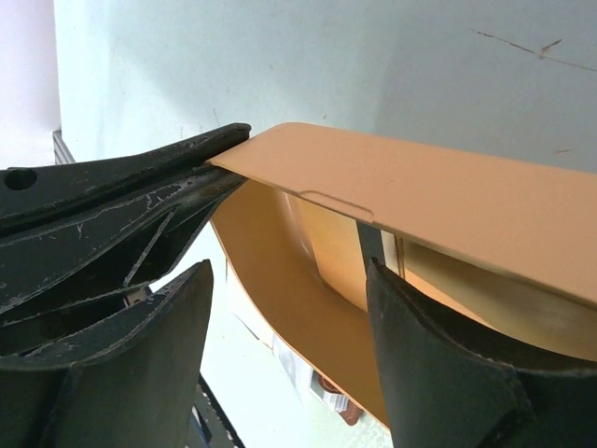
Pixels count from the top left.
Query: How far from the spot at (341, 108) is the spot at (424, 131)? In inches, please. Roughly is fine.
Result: 2 inches
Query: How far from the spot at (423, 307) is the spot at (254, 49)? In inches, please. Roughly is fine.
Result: 9 inches
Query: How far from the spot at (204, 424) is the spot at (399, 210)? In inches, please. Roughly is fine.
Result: 18 inches
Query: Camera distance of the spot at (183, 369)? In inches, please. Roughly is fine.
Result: 4 inches
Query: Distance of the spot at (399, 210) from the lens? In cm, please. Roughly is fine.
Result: 10 centimetres
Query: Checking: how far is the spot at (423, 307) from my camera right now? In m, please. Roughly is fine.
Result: 0.10 metres
